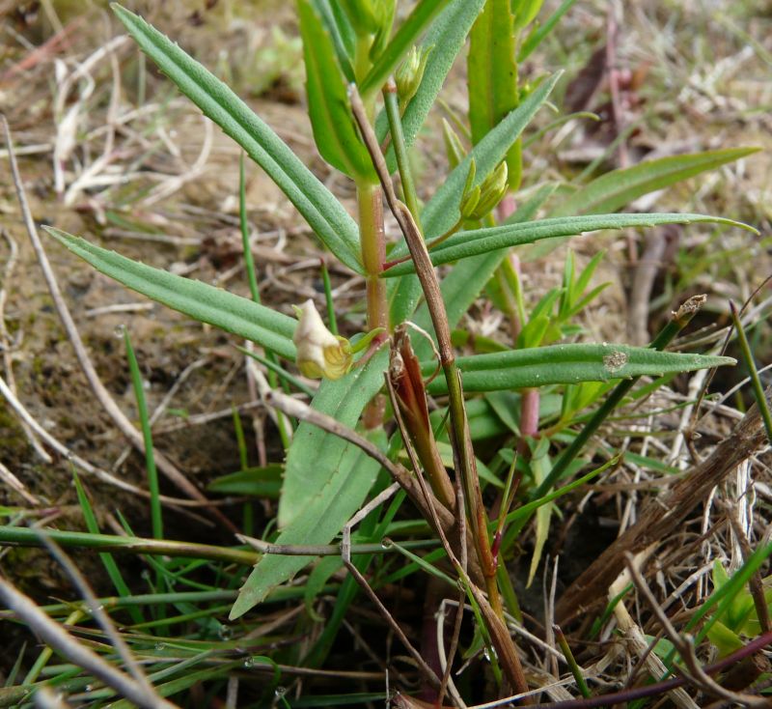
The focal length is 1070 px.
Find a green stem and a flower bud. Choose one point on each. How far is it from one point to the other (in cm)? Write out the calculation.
Green stem: at (609, 408), depth: about 14.4 cm
Flower bud: at (319, 346), depth: about 12.7 cm
Gap across the image: about 3.9 cm
Depth gap = 14.4 - 12.7 = 1.7 cm
Straight-line distance = sqrt(gap across the image^2 + depth gap^2) = sqrt(3.9^2 + 1.7^2) = 4.3 cm
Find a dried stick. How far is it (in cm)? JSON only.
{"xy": [445, 355], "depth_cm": 13.5}
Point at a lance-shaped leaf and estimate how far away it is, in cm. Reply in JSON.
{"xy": [544, 230], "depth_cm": 13.9}
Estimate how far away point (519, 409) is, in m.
0.176
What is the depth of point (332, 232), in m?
0.152
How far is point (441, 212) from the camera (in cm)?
15.7
